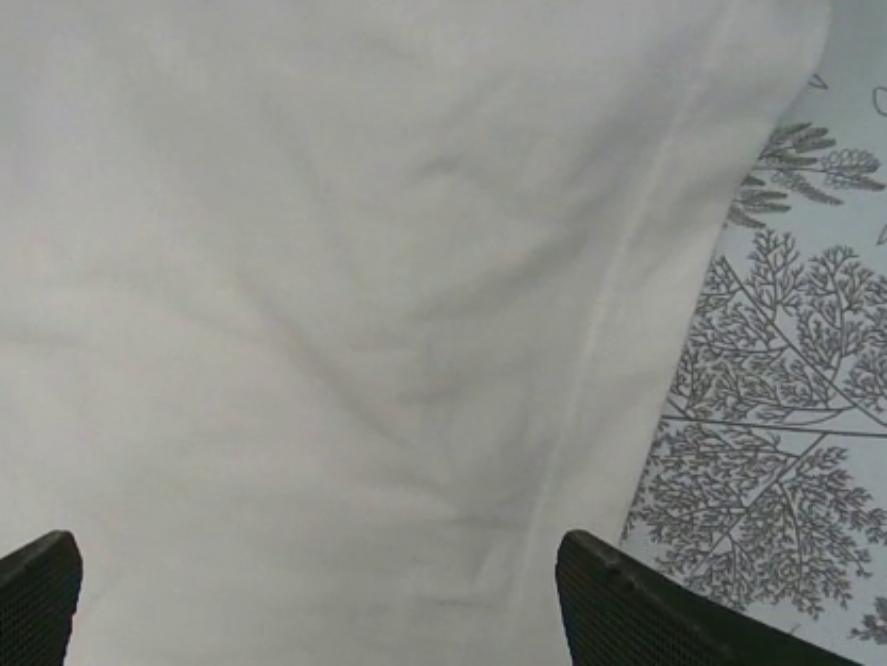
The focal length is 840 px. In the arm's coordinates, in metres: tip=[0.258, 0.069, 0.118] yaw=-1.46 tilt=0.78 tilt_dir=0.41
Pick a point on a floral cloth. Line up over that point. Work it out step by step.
Floral cloth: pixel (826, 469)
Spot straight below the gripper: (421, 458)
Error right in the image ≈ 0.110 m
Error up in the image ≈ 0.002 m
Image right, in the arm's axes = (cos(yaw), sin(yaw)) = (cos(-1.46), sin(-1.46)) = (0.111, -0.994)
Image up, in the arm's axes = (-sin(yaw), cos(yaw)) = (0.994, 0.111)
Move = error right · image right + error up · image up = 0.110 · (0.111, -0.994) + 0.002 · (0.994, 0.111) = (0.014, -0.109) m
Goal = tip + move = (0.258, 0.069) + (0.014, -0.109) = (0.272, -0.040) m
Length of the move = √(0.014² + (-0.109)²) = 0.110 m
Lined up to begin with (within 0.02 m)? 0.110 ≥ 0.02, so no
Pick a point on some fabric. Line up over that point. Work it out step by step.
Fabric: pixel (260, 256)
Spot straight below the gripper: (421, 458)
Error right in the image ≈ -0.052 m
Error up in the image ≈ 0.061 m
Image right, in the arm's axes = (cos(yaw), sin(yaw)) = (cos(-1.46), sin(-1.46)) = (0.111, -0.994)
Image up, in the arm's axes = (-sin(yaw), cos(yaw)) = (0.994, 0.111)
Move = error right · image right + error up · image up = -0.052 · (0.111, -0.994) + 0.061 · (0.994, 0.111) = (0.055, 0.058) m
Goal = tip + move = (0.258, 0.069) + (0.055, 0.058) = (0.313, 0.127) m
Length of the move = √(0.055² + 0.058²) = 0.080 m
Lined up to begin with (within 0.02 m)? 0.080 ≥ 0.02, so no
